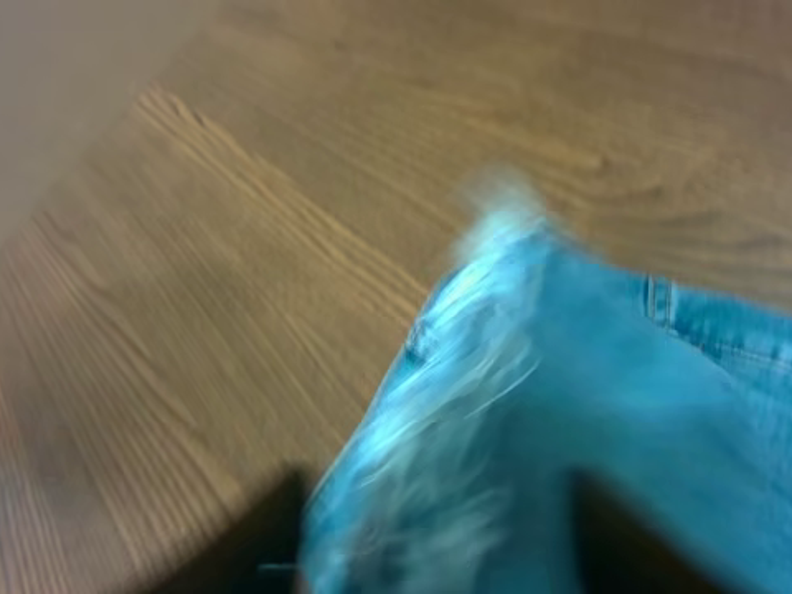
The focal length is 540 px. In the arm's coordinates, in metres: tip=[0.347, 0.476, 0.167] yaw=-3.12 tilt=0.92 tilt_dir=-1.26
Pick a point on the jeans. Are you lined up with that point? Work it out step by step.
Jeans: at (773, 436)
Spot straight below the gripper: (574, 524)
Gap right in the image ≈ 0.086 m
Gap up in the image ≈ 0.031 m
Image right, in the arm's axes = (cos(yaw), sin(yaw)) = (cos(-3.12), sin(-3.12)) = (-1.000, -0.022)
Image up, in the arm's axes = (-sin(yaw), cos(yaw)) = (0.022, -1.000)
Move = gap right * image right + gap up * image up = 0.086 * (-1.000, -0.022) + 0.031 * (0.022, -1.000) = (-0.085, -0.033) m
Goal = tip + move = (0.347, 0.476) + (-0.085, -0.033) = (0.262, 0.443) m
Distance to move = sqrt((-0.085)^2 + (-0.033)^2) = 0.091 m
Lined up (within 0.02 m)? 0.091 >= 0.02, so no
